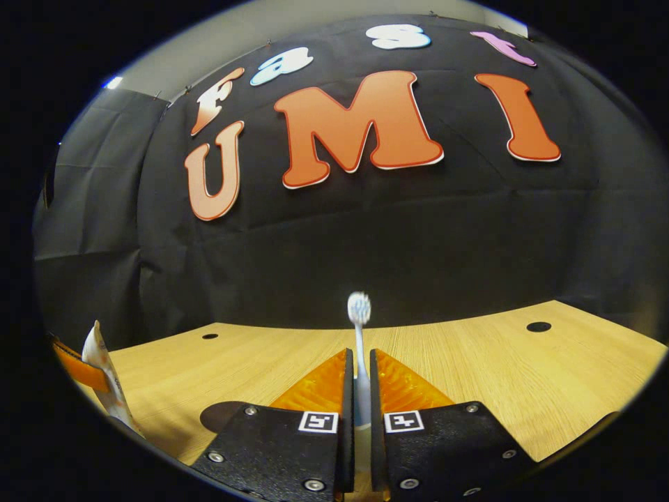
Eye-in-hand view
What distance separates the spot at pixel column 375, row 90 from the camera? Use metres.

roughly 0.360 metres

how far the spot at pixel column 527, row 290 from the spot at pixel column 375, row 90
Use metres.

roughly 0.607 metres

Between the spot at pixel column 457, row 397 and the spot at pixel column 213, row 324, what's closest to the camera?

the spot at pixel column 457, row 397

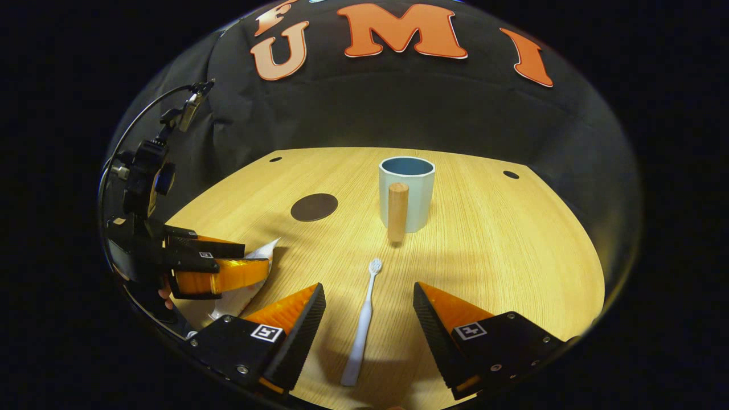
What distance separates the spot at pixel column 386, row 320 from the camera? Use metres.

roughly 0.153 metres

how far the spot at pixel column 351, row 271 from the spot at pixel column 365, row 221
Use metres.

roughly 0.103 metres

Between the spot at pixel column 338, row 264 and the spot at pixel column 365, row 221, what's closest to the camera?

the spot at pixel column 338, row 264

